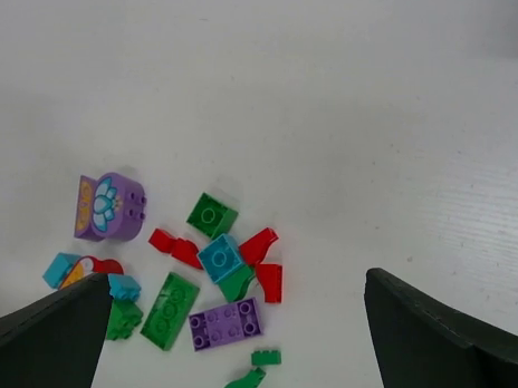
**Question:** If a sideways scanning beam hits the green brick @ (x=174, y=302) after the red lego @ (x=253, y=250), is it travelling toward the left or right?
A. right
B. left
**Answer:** B.

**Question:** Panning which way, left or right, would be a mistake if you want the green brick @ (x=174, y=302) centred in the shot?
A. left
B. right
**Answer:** B.

